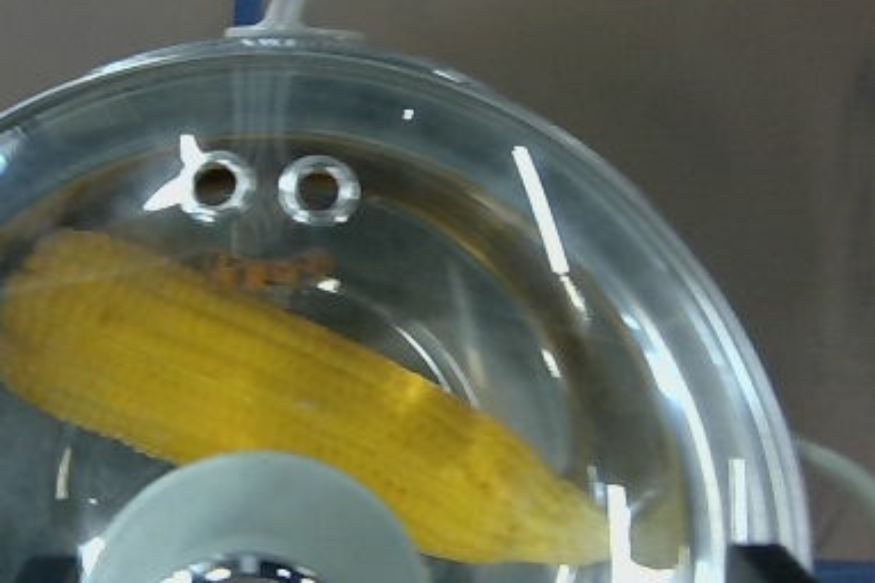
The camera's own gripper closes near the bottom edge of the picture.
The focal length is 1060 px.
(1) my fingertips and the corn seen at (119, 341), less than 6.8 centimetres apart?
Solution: No
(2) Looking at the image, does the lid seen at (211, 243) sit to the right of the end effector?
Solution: No
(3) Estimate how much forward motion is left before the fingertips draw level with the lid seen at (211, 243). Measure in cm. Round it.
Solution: Approximately 12 centimetres.
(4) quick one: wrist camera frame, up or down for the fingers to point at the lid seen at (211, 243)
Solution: That's a move up.
